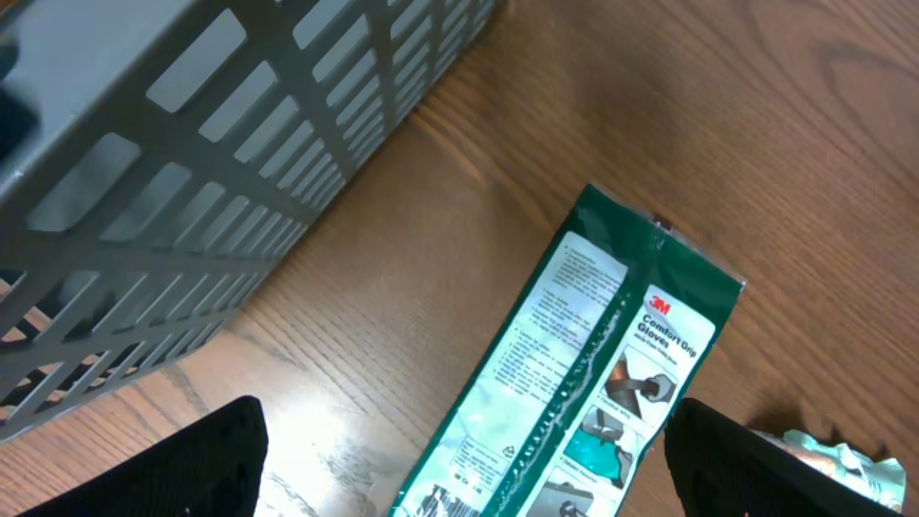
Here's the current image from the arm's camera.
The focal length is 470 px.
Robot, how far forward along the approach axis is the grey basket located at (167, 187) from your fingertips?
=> 2.0 inches or so.
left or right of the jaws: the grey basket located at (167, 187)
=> Left, judging by the image.
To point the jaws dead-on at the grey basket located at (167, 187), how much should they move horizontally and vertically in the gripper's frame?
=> The gripper should go 3.1 inches left and 1.4 inches up.
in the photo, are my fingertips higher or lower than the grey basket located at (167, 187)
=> In the photo, the fingertips appear lower than the grey basket located at (167, 187).
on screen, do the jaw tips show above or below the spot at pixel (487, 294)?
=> In the image, the jaw tips are below the spot at pixel (487, 294).
